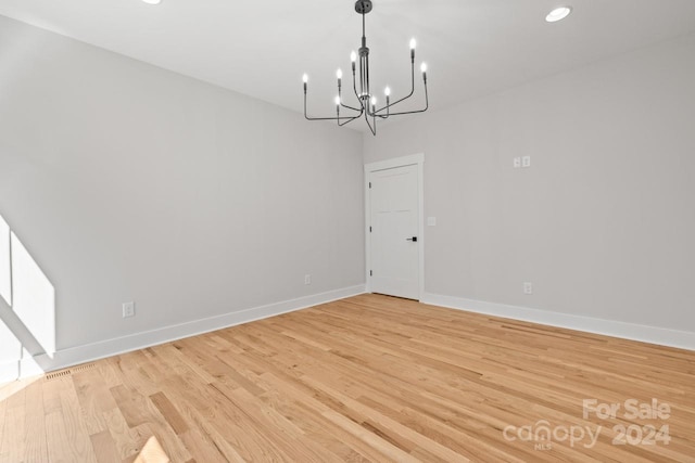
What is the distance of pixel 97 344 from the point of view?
2.67 m

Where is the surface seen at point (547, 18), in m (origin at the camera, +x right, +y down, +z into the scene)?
(1.56, -1.66, 2.39)

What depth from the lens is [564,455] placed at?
1.44 meters

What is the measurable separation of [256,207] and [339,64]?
1887 millimetres

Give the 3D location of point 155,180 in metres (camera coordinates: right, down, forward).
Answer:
(-1.89, -0.50, 3.02)

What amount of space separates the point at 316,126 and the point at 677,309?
442 centimetres

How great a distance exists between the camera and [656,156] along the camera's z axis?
2.79 meters

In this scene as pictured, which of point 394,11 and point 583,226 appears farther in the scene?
point 583,226

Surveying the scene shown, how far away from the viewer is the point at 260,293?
12.5 feet

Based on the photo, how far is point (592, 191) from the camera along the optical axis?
3.12 meters

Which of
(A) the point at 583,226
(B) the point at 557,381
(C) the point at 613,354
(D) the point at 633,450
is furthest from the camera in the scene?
(A) the point at 583,226

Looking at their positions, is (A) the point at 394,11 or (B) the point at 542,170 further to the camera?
(B) the point at 542,170

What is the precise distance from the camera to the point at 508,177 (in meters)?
3.68

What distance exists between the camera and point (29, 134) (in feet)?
7.89

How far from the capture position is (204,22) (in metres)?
2.38

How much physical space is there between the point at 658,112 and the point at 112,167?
16.3 ft

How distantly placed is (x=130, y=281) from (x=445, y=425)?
114 inches

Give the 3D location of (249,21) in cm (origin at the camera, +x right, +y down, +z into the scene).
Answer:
(-76, -163, 237)

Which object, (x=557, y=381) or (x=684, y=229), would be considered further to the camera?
(x=684, y=229)

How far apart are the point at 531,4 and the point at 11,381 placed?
4.76 metres

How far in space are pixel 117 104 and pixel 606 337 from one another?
5110mm

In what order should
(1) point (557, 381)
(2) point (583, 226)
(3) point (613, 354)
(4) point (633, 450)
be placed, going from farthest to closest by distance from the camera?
1. (2) point (583, 226)
2. (3) point (613, 354)
3. (1) point (557, 381)
4. (4) point (633, 450)

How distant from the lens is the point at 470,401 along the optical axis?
1.90m
